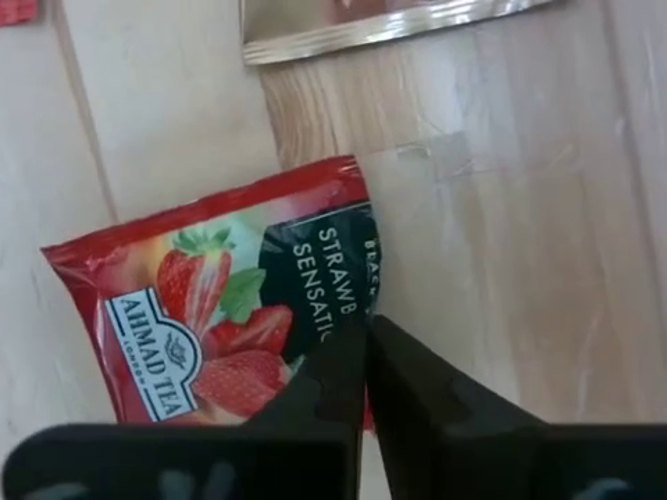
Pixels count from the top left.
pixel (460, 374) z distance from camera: 0.074 m
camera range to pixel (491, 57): 0.099 m
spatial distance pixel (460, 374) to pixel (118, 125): 0.095 m
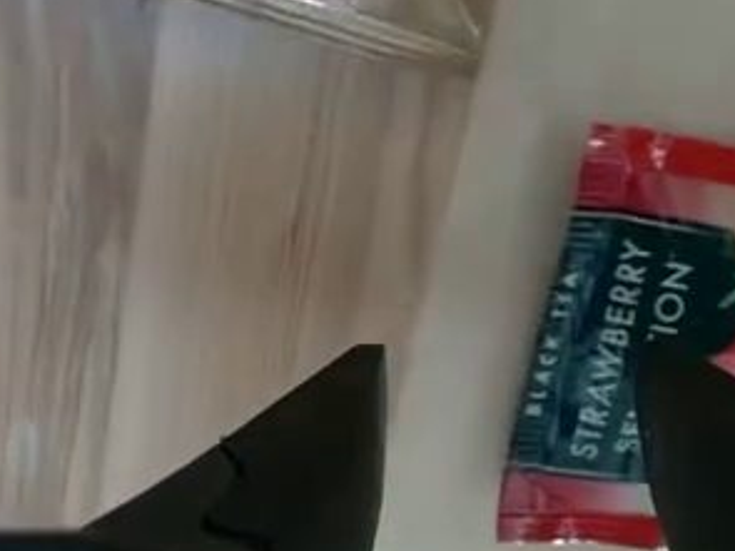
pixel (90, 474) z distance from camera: 0.137 m
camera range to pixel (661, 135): 0.108 m
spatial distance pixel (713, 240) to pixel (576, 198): 0.021 m
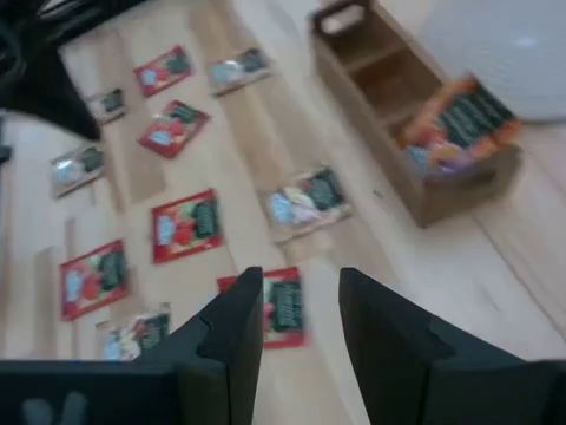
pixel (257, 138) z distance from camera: 0.425 m
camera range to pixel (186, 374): 0.039 m
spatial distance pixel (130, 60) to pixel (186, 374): 0.613 m
